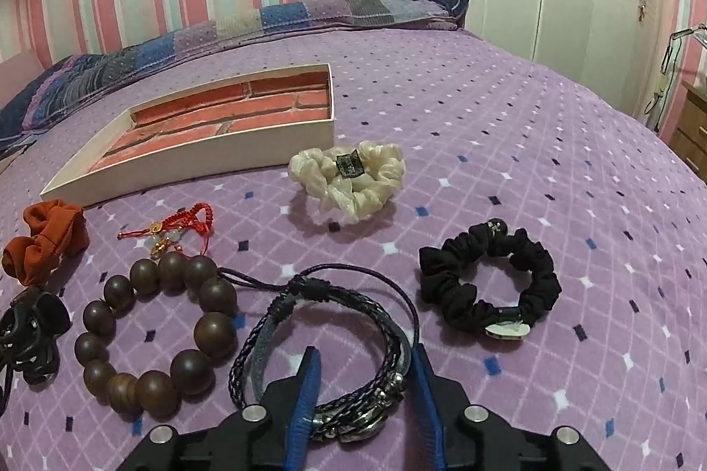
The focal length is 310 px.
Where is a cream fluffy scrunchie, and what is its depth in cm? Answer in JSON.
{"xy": [362, 194], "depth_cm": 15.9}
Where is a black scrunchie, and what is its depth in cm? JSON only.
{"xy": [442, 265], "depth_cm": 13.6}
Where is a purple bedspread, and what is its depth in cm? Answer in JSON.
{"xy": [585, 181], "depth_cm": 21.5}
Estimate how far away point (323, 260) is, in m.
0.159
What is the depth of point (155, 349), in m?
0.127
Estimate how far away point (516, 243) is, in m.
0.146
